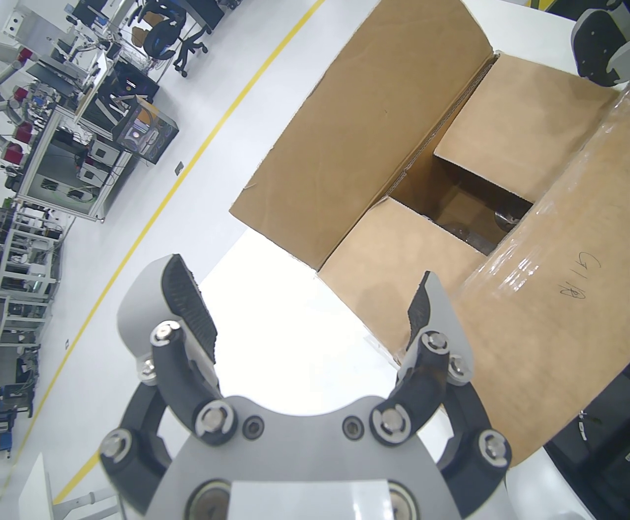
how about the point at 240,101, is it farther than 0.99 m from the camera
yep
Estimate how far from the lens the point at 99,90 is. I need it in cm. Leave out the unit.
213.3
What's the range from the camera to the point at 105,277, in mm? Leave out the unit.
2451
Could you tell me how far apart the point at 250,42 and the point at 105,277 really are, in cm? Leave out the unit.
281.1
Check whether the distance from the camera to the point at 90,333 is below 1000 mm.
nope
